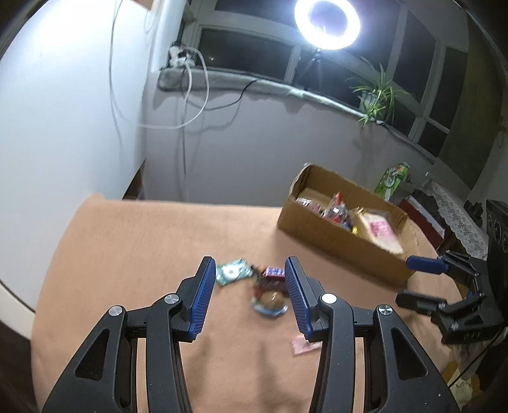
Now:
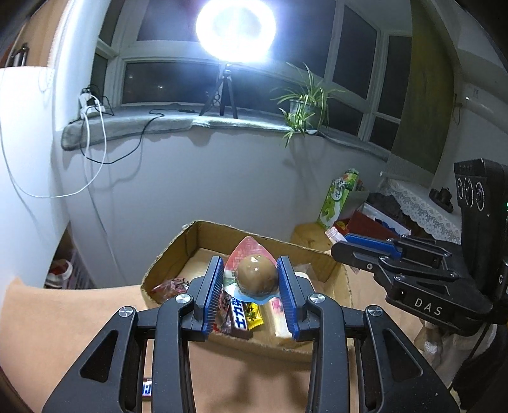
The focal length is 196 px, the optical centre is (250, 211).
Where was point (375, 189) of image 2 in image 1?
[419, 187]
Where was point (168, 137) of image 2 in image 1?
[265, 99]
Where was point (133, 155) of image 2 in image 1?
[231, 108]
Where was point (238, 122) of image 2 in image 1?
[324, 100]
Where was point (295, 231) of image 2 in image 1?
hidden
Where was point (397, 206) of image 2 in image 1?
[436, 207]
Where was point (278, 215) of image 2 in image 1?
hidden
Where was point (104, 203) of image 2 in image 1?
[189, 147]
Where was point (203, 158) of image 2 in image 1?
[291, 124]
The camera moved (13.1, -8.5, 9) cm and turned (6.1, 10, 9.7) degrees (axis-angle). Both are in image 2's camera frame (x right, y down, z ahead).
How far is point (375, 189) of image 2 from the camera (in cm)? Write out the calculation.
Match in image 1: (419, 187)
Lens distortion: too large to triangulate
Depth by eye ≈ 107.5 cm
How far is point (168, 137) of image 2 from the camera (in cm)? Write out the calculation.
Match in image 1: (265, 99)
Lens distortion: too large to triangulate
Depth by eye ≈ 50.4 cm
